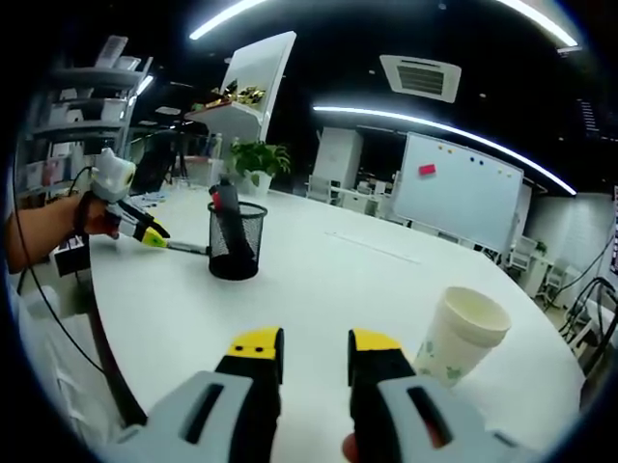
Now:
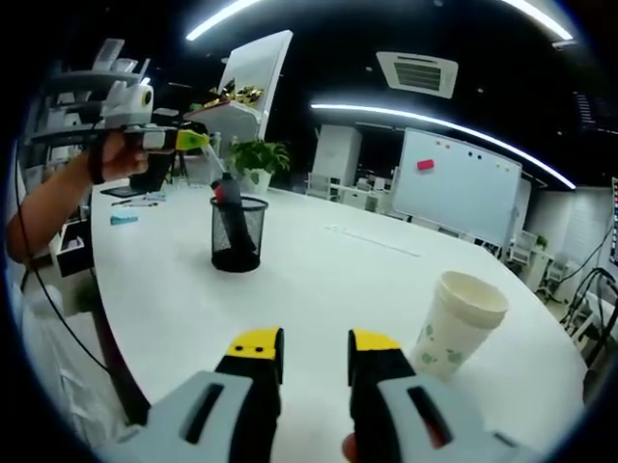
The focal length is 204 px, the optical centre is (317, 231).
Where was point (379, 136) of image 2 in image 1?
[380, 139]
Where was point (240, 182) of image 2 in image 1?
[240, 186]
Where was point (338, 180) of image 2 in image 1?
[339, 183]
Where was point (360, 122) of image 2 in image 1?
[362, 126]
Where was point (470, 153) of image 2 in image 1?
[472, 159]
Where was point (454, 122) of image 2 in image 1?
[456, 126]
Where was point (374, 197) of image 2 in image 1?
[374, 200]
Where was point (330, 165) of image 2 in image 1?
[331, 168]
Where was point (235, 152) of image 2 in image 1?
[236, 154]
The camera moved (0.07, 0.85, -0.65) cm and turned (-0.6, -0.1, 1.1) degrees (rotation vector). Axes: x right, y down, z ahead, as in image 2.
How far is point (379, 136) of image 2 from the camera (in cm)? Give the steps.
Same point in image 1: (380, 139)
Lens distortion: too large to triangulate
Depth by eye ≈ 548.2 cm
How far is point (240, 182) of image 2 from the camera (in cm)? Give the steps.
Same point in image 1: (240, 186)
Lens distortion: small
Without the rotation = (240, 186) rotated by (0.6, 0.1, -1.1) degrees = (239, 185)
Shift in y = 185 - 182 = 3 px, too small to triangulate
Depth by eye ≈ 106.6 cm
